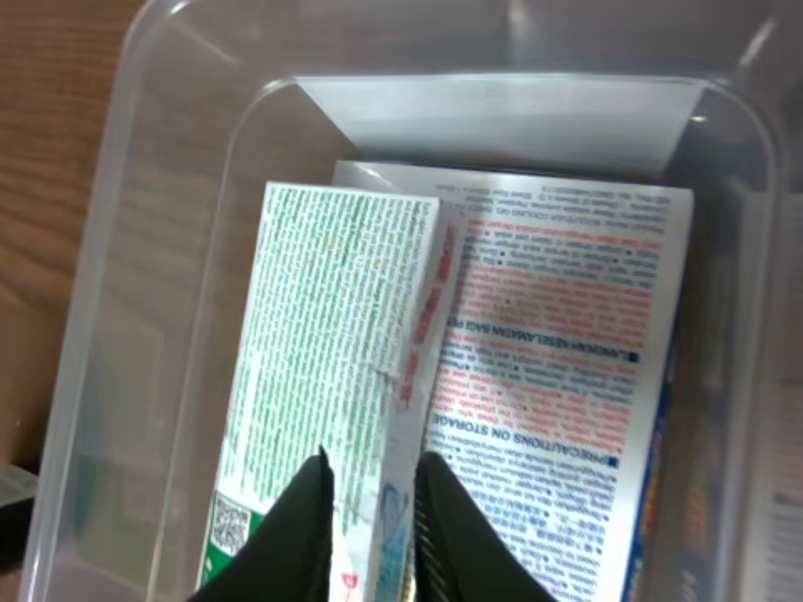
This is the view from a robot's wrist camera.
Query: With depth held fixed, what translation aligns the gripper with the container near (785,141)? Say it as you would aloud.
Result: twelve centimetres to the right; five centimetres up
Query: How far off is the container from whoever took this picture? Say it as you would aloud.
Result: fifteen centimetres
